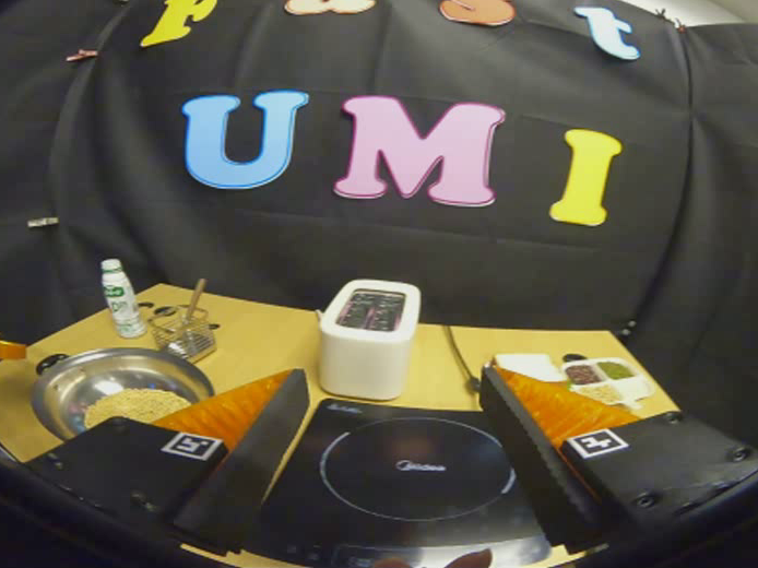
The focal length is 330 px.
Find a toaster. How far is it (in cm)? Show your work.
Location: (368, 339)
Endpoints: (321, 333), (412, 345)
Span in the image = sqrt((412 - 321)^2 + (345 - 333)^2) = 92 px
Physical span: about 11.2 cm
Distance = focal length * physical span / span in the image = 330 * 11.2 / 92 = 40.2 cm
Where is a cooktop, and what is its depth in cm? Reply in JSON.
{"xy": [414, 475], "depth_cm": 26.2}
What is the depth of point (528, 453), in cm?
7.9
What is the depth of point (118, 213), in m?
0.70
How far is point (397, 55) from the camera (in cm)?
58.1
